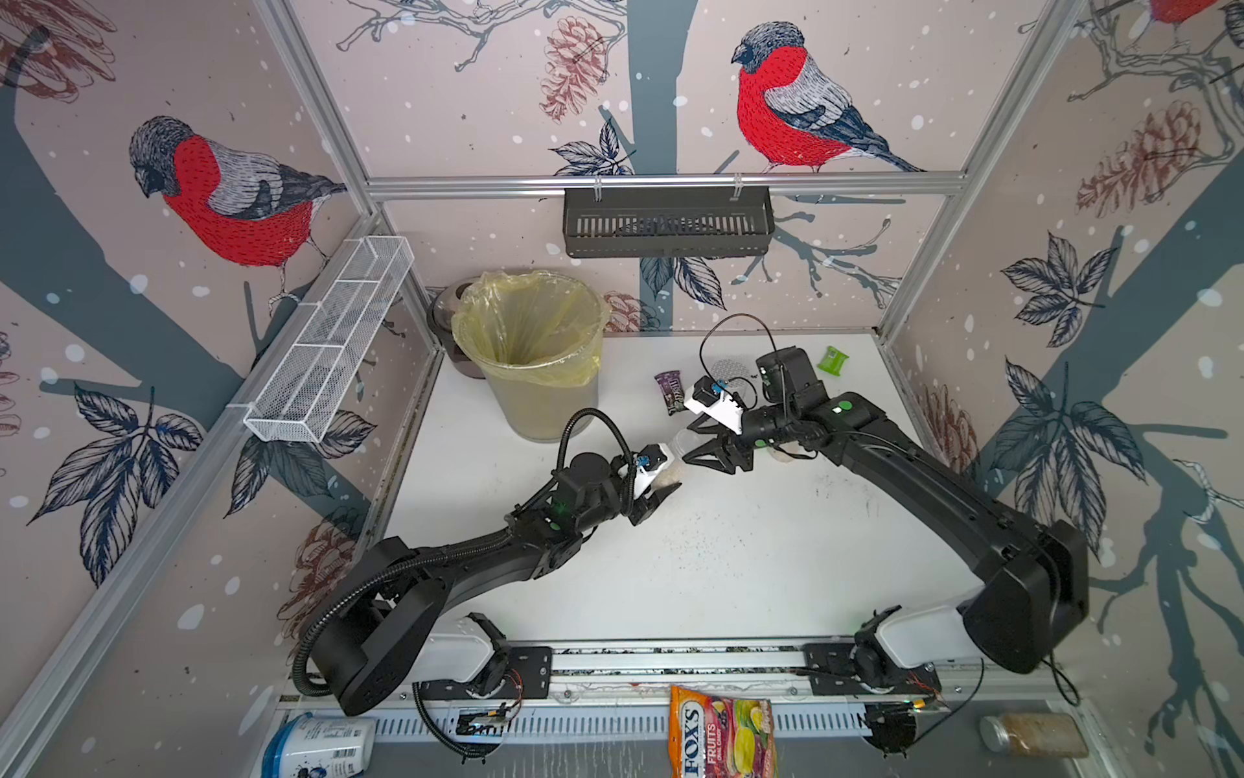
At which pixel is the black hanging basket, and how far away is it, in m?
(607, 223), 1.087 m
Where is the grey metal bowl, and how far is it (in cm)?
(443, 300), 109.7 cm
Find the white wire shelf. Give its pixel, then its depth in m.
(294, 404), 0.710 m
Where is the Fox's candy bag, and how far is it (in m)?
(708, 736), 0.668 m
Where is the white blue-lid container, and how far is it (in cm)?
(310, 745), 63.8 cm
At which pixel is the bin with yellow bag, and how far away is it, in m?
(535, 340), 1.051 m
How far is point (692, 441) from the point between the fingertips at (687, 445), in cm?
2.5
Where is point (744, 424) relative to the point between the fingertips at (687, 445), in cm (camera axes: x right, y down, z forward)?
7.4, -4.1, -7.5
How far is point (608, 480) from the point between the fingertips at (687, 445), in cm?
16.1
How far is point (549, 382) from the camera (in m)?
0.842
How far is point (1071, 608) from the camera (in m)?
0.435
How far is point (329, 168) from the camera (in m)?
0.886
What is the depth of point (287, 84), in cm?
77.3
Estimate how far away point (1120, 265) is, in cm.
61.8
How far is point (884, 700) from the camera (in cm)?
73.0
